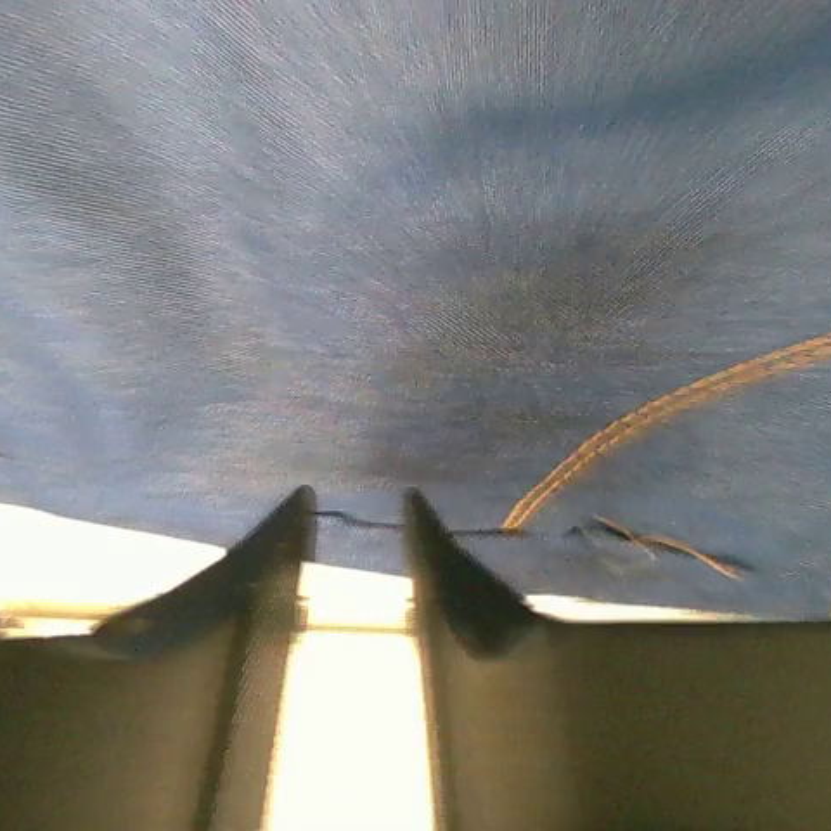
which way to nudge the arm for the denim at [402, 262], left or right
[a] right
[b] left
a
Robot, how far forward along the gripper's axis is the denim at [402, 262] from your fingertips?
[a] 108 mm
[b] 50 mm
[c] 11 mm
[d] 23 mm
b
